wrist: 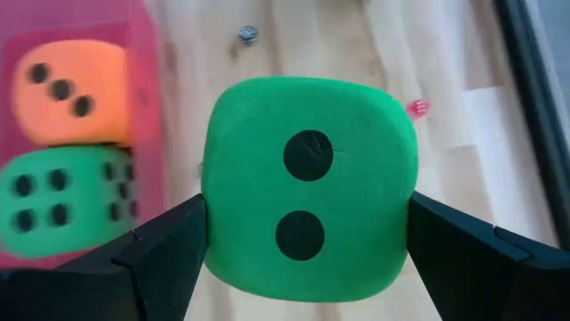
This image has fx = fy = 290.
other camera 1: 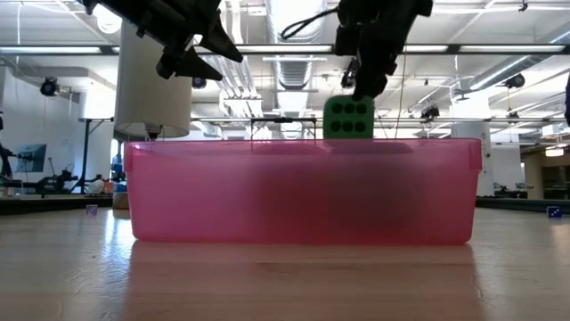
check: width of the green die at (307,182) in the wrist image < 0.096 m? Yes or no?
yes
